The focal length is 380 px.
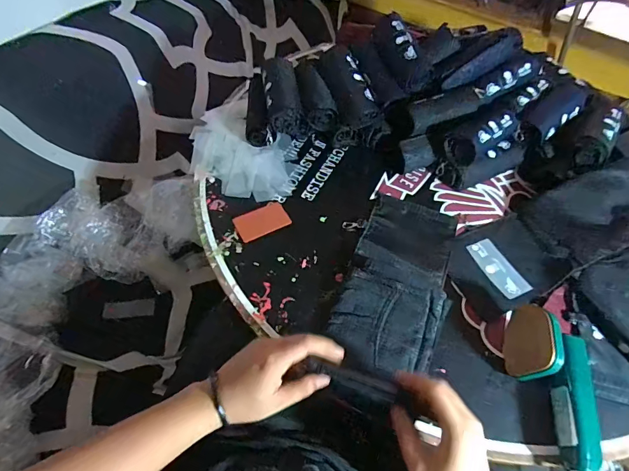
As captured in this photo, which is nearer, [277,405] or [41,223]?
[277,405]

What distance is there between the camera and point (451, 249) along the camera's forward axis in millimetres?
622

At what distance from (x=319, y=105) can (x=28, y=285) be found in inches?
25.65

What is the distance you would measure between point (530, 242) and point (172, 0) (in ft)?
3.948

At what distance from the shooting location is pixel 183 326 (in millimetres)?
835

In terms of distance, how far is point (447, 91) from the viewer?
0.692 meters

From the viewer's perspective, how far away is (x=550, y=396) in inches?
18.70

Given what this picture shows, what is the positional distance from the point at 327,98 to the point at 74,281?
2.022ft

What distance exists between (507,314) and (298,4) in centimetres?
119.6

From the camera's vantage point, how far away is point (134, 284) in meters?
0.825

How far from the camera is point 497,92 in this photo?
719mm

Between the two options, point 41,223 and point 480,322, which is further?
point 41,223

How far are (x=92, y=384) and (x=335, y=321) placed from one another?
53.3cm

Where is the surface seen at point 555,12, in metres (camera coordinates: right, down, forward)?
(0.717, -0.664, 1.141)

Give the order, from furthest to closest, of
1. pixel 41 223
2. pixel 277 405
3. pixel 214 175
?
pixel 41 223
pixel 214 175
pixel 277 405

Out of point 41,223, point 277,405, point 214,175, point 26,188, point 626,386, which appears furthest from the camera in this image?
point 26,188

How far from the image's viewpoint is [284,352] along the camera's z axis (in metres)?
0.408

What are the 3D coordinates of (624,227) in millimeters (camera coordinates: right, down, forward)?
(493, -13, 611)

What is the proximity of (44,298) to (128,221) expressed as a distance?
0.211 metres

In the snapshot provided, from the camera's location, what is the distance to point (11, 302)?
717 mm

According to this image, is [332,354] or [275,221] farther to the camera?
[275,221]

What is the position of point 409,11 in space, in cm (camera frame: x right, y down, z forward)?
(31.4, -74.4, 127.5)

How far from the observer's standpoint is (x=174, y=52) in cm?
107.0
